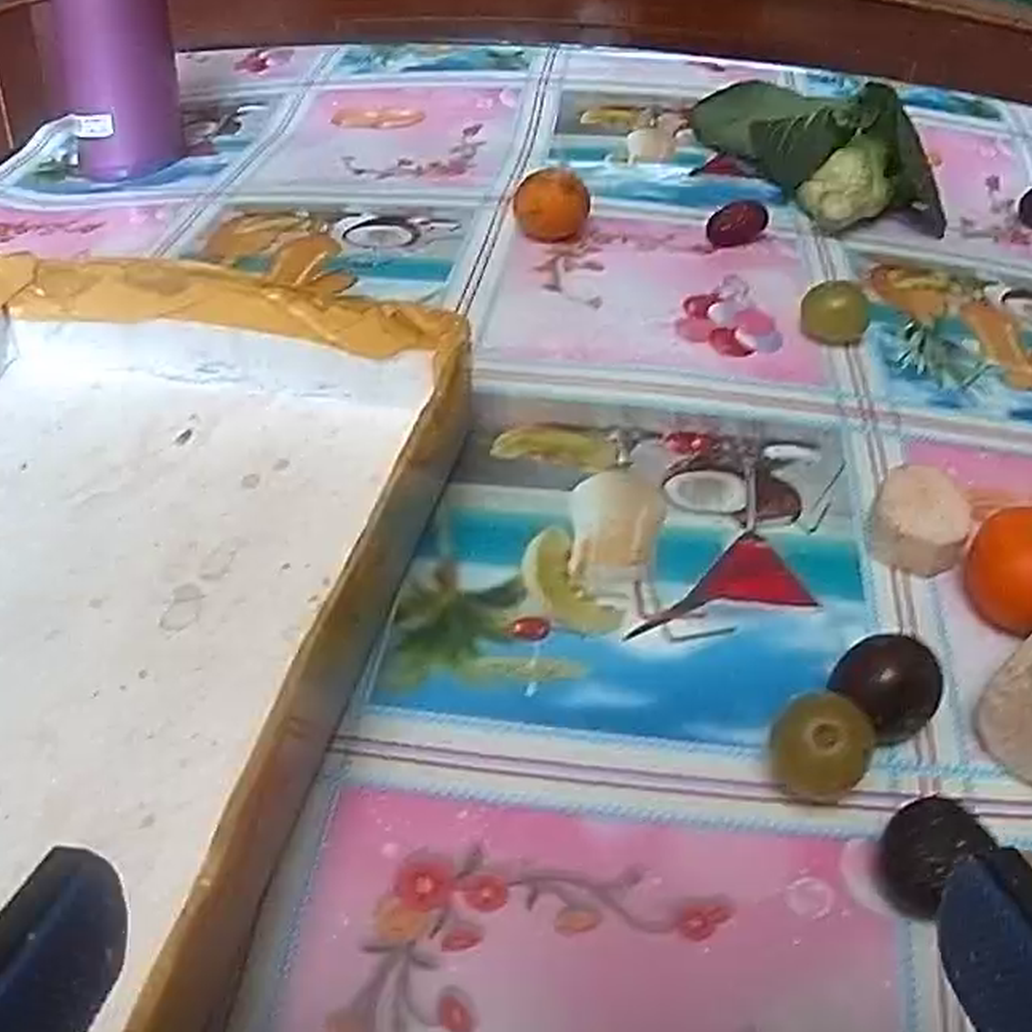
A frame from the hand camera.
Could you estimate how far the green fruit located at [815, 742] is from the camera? Approximately 19.5 centimetres.
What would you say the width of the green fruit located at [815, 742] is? Approximately 2.2 centimetres.
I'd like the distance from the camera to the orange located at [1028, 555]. Approximately 23.2 centimetres.
